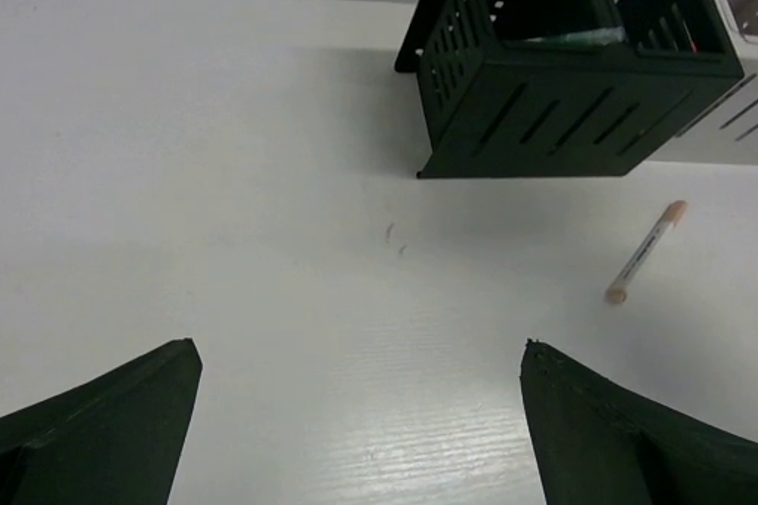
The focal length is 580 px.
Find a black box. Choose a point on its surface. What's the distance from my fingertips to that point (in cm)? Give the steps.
Where the fingertips would meet: at (353, 355), depth ≈ 14.9 cm
Black box: at (517, 105), depth ≈ 36.6 cm
Forward = object depth - fingertip depth = 36.6 - 14.9 = 21.7 cm
Right of the fingertips ≈ 9.4 cm
Down from the fingertips ≈ -13.1 cm
Distance = sqrt(forward^2 + right^2 + down^2) = sqrt(21.7^2 + 9.4^2 + (-13.1)^2) = 27.0 cm
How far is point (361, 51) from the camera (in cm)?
47.3
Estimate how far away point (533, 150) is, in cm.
42.3
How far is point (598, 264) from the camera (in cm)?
45.2
